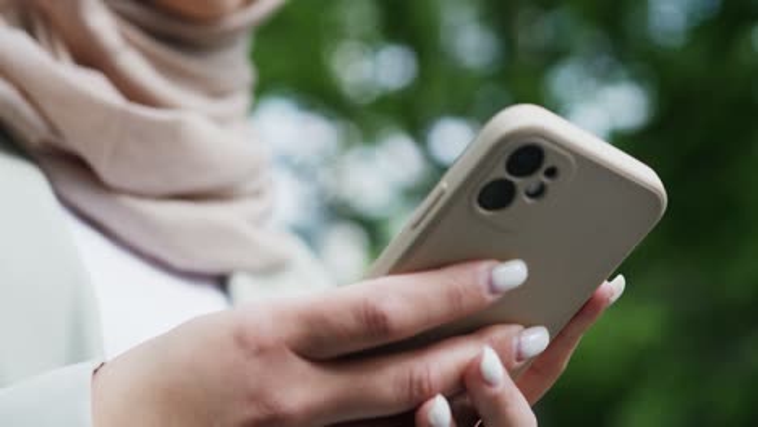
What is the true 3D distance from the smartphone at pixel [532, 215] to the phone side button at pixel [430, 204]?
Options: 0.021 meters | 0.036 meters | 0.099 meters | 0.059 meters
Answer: 0.036 meters
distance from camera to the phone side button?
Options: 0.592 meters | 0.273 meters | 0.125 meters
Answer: 0.592 meters
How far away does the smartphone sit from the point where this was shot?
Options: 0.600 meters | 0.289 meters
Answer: 0.600 meters
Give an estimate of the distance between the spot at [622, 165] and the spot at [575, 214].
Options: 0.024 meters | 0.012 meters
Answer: 0.024 meters
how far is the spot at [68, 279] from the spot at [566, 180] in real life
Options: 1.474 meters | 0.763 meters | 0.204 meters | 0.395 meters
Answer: 0.204 meters
